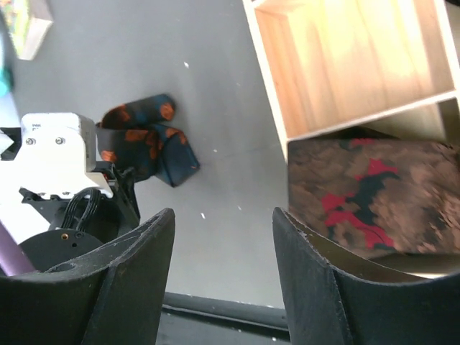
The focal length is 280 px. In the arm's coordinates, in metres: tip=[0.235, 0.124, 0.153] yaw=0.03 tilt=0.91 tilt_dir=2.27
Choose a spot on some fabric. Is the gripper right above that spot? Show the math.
Fabric: pixel (133, 139)
Where the gripper would land: (282, 188)
Error right in the image: about -0.202 m
Error up in the image: about 0.022 m
Image right, in the arm's axes = (cos(yaw), sin(yaw)) = (cos(0.03), sin(0.03)) = (1.000, 0.030)
Image up, in the arm's axes = (-sin(yaw), cos(yaw)) = (-0.030, 1.000)
Move = error right * image right + error up * image up = -0.202 * (1.000, 0.030) + 0.022 * (-0.030, 1.000) = (-0.203, 0.016) m
New position = tip + move = (0.235, 0.124) + (-0.203, 0.016) = (0.032, 0.140) m
Length of the move = sqrt((-0.203)^2 + 0.016^2) = 0.204 m
Lined up (within 0.02 m)? 0.204 >= 0.02, so no
